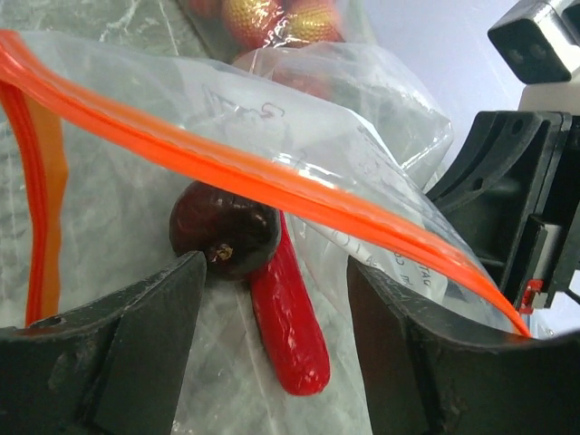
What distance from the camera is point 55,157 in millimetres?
144

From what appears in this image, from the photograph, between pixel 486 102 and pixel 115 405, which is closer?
pixel 115 405

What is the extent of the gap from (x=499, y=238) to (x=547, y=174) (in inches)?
1.47

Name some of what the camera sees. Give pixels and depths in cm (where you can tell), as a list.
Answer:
- orange zip strip (272,177)
- dark purple round fruit (225,231): 15.9 cm
- red pepper (290,335): 18.0 cm

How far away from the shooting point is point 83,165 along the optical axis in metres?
0.16

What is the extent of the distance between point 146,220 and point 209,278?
0.04 meters

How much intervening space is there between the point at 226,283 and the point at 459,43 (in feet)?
1.71

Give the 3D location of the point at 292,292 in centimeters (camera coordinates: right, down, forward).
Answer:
(0.2, 3.9, 19.0)

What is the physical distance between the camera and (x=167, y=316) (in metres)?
0.11

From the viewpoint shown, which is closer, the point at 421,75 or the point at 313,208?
the point at 313,208

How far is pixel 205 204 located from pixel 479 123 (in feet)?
0.52

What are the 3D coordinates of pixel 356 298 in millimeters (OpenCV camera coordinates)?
(25, 30, 133)

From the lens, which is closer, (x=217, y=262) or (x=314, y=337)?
(x=217, y=262)

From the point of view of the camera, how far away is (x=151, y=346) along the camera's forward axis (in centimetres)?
9.7

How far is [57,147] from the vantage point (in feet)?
0.48

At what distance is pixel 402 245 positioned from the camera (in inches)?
4.19

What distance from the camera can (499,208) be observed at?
0.586 feet

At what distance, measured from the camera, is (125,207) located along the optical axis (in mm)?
165
